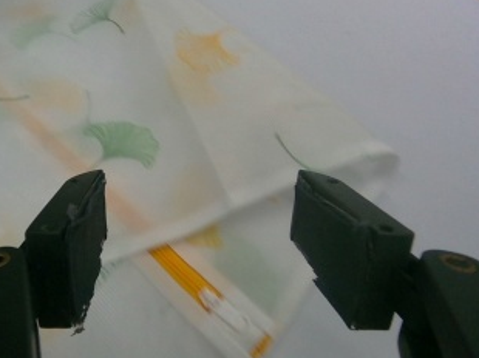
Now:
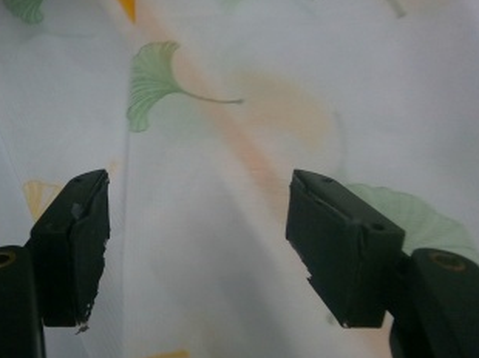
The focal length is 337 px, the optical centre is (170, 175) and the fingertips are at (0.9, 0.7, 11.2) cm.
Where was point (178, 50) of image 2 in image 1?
out of view
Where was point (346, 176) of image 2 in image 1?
[90, 121]
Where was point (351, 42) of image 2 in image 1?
[98, 52]
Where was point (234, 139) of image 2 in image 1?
[23, 118]
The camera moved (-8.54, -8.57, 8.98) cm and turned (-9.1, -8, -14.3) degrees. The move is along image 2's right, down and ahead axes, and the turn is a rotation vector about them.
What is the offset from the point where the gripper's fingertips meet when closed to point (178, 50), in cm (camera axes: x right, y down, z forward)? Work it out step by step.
In image 1: out of view, so can't triangulate
Depth by eye ≈ 18.1 cm
Right of the camera = (x − centre x) × depth ÷ focal length = (178 − 170) × 18.1 ÷ 337 = 0.4 cm
Down from the camera = (y − centre y) × depth ÷ focal length = (50 − 175) × 18.1 ÷ 337 = -6.7 cm
From the fingertips = (right, down, depth) − fingertips = (0.4, -6.7, 18.1) − (0.9, 0.7, 11.2) = (-0.5, -7.4, 6.9) cm
If I closed now, would that point be between the fingertips? no
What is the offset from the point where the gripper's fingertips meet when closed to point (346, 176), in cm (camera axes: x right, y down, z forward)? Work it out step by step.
In image 1: (90, 121)
Lens distortion: small
Without the rotation = (90, 121) rotated by (9.1, 8, 14.3) degrees = (158, 53)
Disparity in x = 158 − 346 = -188 px
Pixels from centre = 158 − 170 = -12 px
Depth = (focal length × move right − pixels from centre × move ahead) ÷ disparity = (337 × (-8.54) − (-12) × 8.98) ÷ (-188) = (-2877.98 − (-107.76)) ÷ (-188) = -2770.22 ÷ (-188) = 14.7 cm
Right of the camera = (x − centre x) × depth ÷ focal length = (346 − 170) × 14.7 ÷ 337 = 7.7 cm
Down from the camera = (y − centre y) × depth ÷ focal length = (176 − 175) × 14.7 ÷ 337 = 0.0 cm
From the fingertips = (right, down, depth) − fingertips = (7.7, 0.0, 14.7) − (0.9, 0.7, 11.2) = (6.8, -0.7, 3.5) cm
If I closed now, would that point be between the fingertips? no
